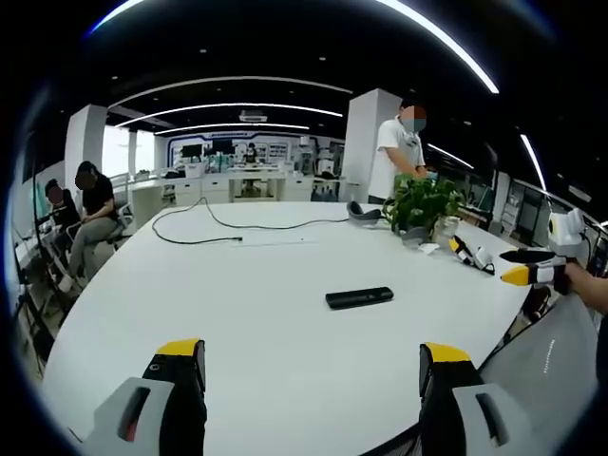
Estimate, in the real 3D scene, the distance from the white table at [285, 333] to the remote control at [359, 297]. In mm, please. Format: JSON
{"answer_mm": 166}

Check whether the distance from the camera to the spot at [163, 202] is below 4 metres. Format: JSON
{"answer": true}

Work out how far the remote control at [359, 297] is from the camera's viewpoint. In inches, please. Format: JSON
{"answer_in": 15.3}

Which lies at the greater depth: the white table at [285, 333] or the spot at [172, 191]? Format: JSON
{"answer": "spot at [172, 191]"}

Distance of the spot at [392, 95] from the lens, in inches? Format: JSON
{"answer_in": 90.9}

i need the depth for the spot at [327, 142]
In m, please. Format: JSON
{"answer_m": 5.761}

